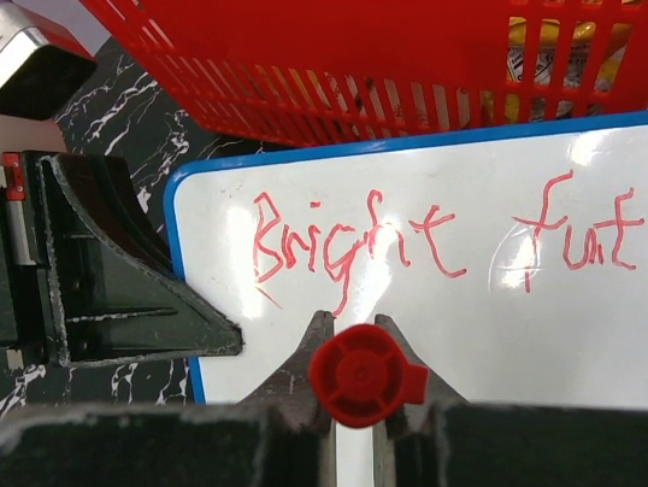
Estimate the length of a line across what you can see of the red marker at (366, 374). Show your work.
Physical span ≈ 1.5 cm
Edges: (319, 400), (404, 355)
Apparent span = √((404 - 319)² + (400 - 355)²) = 96 px
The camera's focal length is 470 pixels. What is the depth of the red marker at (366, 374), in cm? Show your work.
Depth = focal length · physical span / apparent span = 470 · 1.5 / 96 = 7.3 cm
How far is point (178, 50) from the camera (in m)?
0.358
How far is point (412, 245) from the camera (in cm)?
21.8
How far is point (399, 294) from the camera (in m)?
0.223
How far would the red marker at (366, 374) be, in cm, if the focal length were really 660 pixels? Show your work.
Depth = focal length · physical span / apparent span = 660 · 1.5 / 96 = 10.3 cm
